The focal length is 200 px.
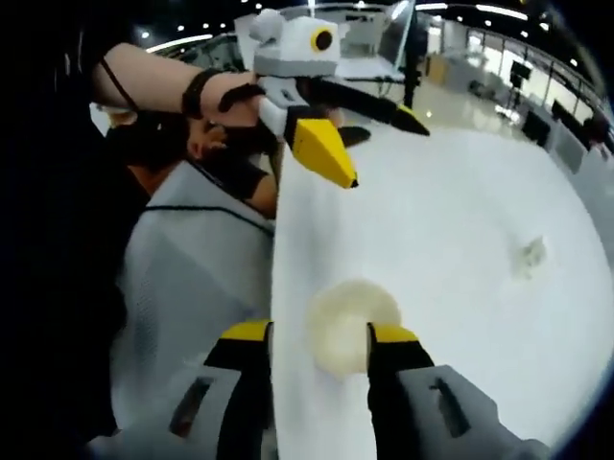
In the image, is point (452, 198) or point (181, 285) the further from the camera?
point (452, 198)

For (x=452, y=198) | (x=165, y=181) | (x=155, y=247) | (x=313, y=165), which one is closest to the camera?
(x=313, y=165)

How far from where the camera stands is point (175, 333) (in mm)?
160

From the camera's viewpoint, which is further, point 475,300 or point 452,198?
point 452,198

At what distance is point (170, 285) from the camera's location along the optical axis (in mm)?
179

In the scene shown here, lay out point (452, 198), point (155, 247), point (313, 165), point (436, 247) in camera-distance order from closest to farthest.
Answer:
point (313, 165) < point (155, 247) < point (436, 247) < point (452, 198)

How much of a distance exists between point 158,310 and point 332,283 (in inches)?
8.53

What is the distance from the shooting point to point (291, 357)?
0.210 meters

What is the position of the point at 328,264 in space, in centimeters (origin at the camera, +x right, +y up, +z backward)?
(1.5, -4.4, -27.8)

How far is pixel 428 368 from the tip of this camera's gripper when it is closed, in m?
0.076

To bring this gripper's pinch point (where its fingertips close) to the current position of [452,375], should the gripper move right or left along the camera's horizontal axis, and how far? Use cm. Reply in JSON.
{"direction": "right", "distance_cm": 3.9}

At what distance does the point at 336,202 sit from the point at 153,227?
279mm

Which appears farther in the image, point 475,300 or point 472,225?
point 472,225

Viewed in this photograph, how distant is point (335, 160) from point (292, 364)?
0.734ft

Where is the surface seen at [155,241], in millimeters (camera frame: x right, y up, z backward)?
(-184, -9, -178)

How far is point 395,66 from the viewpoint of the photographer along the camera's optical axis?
0.346 m

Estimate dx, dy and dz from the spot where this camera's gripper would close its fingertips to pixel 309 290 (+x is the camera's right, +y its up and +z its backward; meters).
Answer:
(-0.022, -0.020, -0.132)

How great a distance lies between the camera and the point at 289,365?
0.205 m

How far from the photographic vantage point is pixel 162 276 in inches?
6.86

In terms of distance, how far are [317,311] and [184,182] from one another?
224mm

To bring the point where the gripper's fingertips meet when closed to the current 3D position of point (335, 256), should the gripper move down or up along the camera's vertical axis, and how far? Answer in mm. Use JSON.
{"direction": "up", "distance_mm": 23}

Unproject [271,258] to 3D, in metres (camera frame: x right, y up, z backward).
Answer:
(-0.075, -0.041, -0.326)

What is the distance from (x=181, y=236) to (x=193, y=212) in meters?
0.036

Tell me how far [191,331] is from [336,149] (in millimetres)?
230

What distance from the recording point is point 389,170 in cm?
37.8

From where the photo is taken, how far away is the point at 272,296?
26.1 cm

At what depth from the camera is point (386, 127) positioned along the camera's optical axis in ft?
1.585
